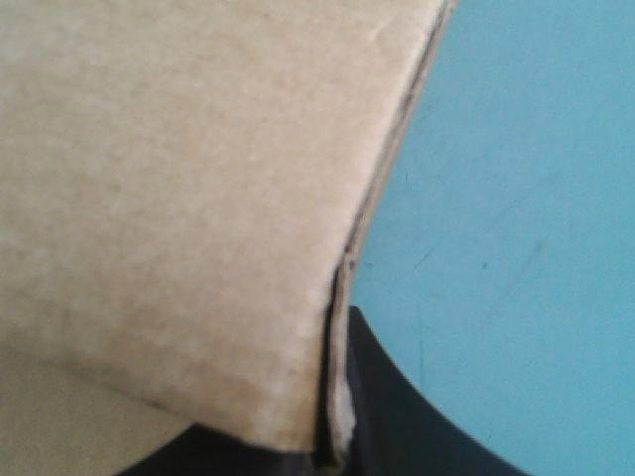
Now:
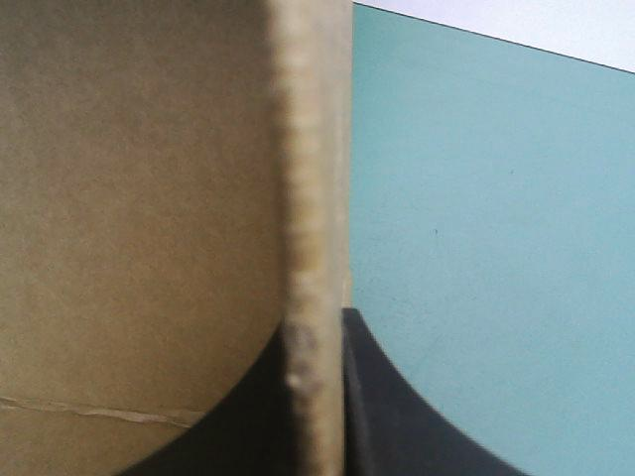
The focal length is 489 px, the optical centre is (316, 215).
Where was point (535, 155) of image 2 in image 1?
out of view
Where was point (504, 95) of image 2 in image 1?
out of view
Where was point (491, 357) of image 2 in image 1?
[610, 199]
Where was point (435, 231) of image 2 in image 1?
[579, 50]
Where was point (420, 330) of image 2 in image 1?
[536, 152]
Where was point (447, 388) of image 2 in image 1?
[553, 218]
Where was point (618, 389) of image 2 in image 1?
out of view
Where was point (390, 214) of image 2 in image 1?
[531, 18]
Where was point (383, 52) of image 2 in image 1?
out of view
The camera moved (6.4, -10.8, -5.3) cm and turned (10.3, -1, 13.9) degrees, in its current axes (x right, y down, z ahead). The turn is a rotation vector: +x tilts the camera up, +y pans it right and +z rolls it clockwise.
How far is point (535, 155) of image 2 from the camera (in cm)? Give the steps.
In image 1: out of view, so can't triangulate
Estimated depth ≈ 44.0 cm
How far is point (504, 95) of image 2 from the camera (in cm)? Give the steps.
In image 1: out of view, so can't triangulate
Estimated depth ≈ 46.5 cm
